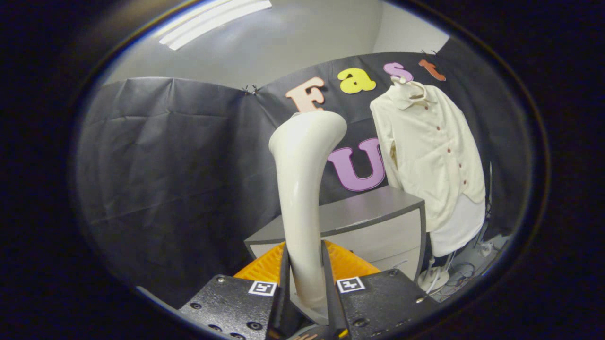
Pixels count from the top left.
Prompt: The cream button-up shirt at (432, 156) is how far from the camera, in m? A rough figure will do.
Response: approximately 0.39 m

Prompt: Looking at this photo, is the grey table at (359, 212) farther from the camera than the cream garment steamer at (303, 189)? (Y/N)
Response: Y

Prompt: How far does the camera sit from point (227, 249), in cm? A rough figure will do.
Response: approximately 48 cm

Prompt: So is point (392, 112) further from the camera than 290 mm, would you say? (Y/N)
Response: Y

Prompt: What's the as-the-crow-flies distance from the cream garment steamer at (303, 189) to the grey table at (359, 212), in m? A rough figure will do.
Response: approximately 0.31 m

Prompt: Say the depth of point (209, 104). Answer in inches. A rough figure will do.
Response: approximately 22 in

